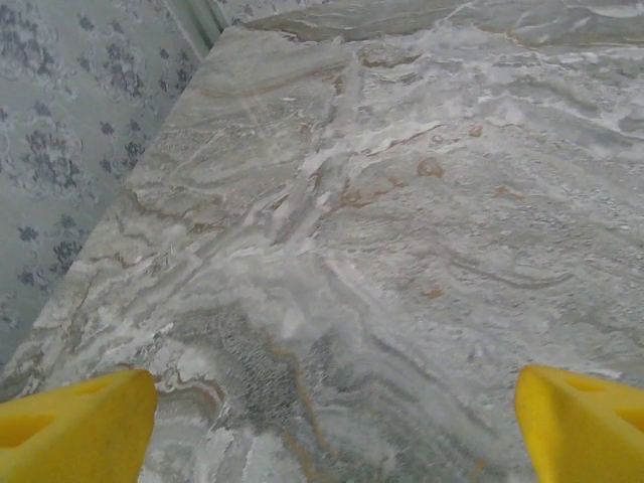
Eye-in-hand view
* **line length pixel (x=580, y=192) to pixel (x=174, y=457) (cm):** 21.2
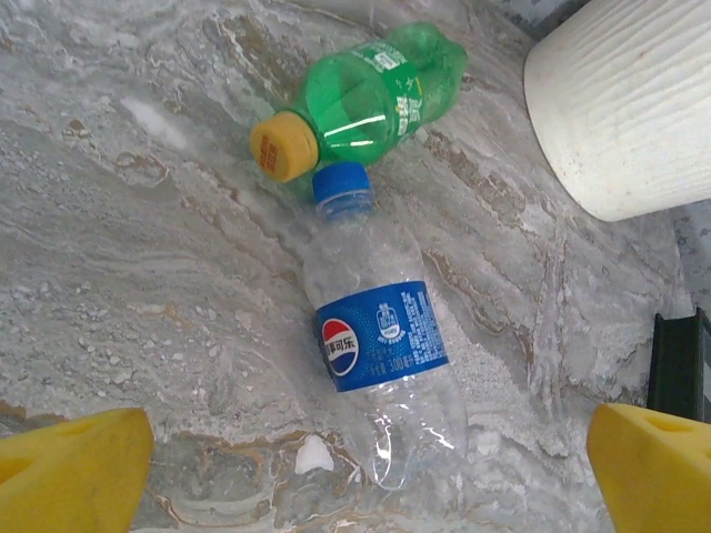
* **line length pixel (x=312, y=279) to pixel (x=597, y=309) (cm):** 32.6
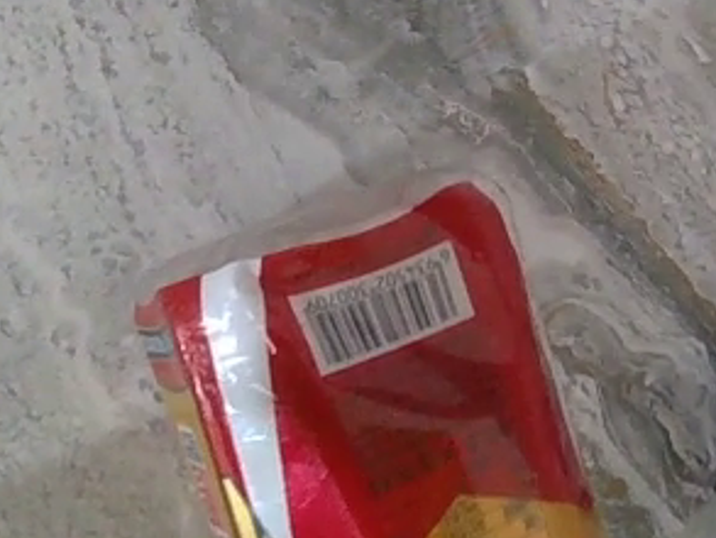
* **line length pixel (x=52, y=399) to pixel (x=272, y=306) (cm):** 6.1
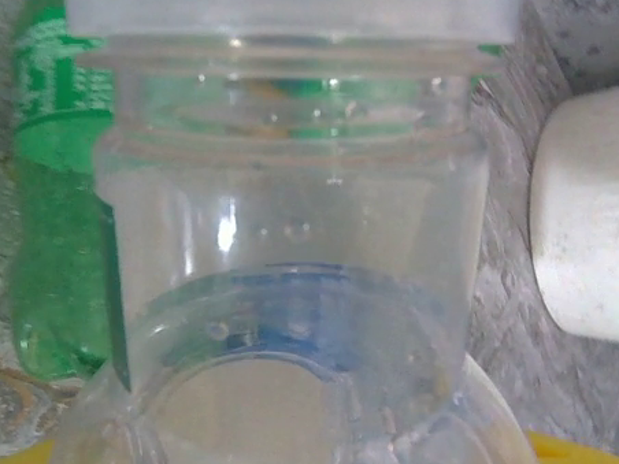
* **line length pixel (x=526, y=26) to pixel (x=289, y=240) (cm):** 44.0
